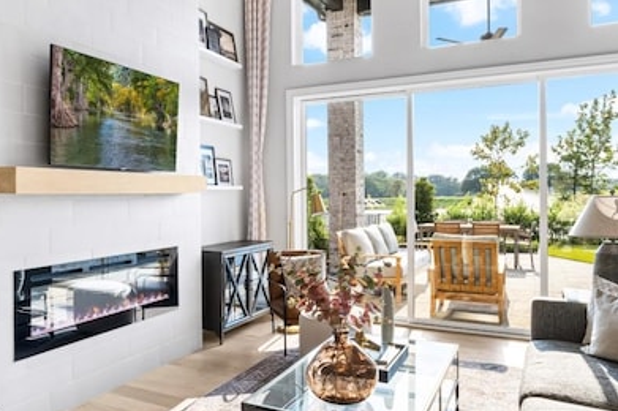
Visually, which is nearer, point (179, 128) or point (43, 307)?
point (43, 307)

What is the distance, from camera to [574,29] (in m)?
4.81

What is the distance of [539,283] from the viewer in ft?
16.5

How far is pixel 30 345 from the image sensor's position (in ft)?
9.28

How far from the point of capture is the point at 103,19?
135 inches

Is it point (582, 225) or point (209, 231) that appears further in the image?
point (209, 231)

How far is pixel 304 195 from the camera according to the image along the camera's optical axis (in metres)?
5.83

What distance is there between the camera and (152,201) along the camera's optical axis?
3.86 metres

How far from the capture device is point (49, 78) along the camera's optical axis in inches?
113

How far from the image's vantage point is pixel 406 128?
5.34 m

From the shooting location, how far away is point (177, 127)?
160 inches

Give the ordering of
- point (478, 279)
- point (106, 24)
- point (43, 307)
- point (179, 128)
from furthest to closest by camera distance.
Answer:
point (478, 279) → point (179, 128) → point (106, 24) → point (43, 307)

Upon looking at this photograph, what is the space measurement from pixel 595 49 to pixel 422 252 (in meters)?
2.20

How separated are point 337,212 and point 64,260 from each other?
3.17m

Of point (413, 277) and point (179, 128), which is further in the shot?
point (413, 277)

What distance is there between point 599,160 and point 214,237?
3.43 m

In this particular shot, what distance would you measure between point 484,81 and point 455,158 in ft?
2.36

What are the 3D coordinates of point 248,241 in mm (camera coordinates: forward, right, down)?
(5533, -631, 369)

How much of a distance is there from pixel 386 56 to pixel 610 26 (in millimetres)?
1797

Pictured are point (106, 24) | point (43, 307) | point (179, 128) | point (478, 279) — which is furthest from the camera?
point (478, 279)

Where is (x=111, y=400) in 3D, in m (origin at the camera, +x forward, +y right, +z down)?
(3.23, -1.24, 1.22)

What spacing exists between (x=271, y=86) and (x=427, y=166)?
185 centimetres

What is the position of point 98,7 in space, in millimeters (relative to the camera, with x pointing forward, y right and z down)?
(3372, -1352, -1273)
